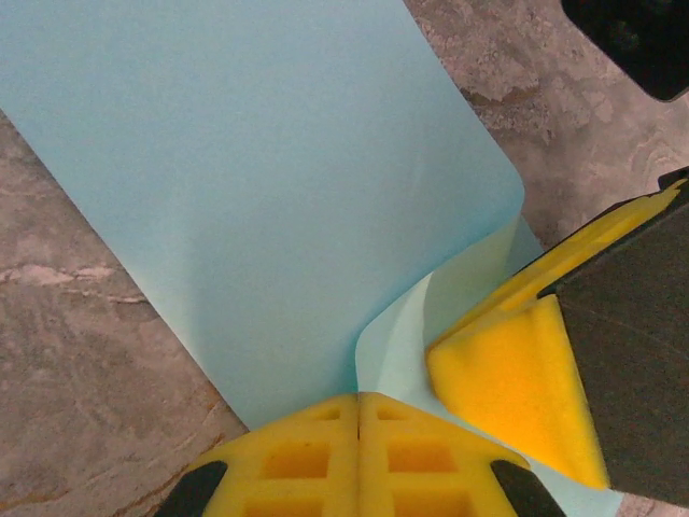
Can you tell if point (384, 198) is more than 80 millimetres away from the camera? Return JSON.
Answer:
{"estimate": true}
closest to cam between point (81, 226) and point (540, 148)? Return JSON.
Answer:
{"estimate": "point (81, 226)"}
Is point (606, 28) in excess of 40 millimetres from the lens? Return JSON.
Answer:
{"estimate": true}
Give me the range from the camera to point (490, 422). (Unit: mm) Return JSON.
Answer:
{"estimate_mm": 89}
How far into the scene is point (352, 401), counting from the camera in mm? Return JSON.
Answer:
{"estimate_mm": 85}
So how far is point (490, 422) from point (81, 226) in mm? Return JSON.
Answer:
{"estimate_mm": 90}
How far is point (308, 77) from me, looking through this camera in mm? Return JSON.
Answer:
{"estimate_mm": 102}
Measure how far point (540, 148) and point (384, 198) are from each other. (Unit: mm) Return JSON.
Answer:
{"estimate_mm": 65}
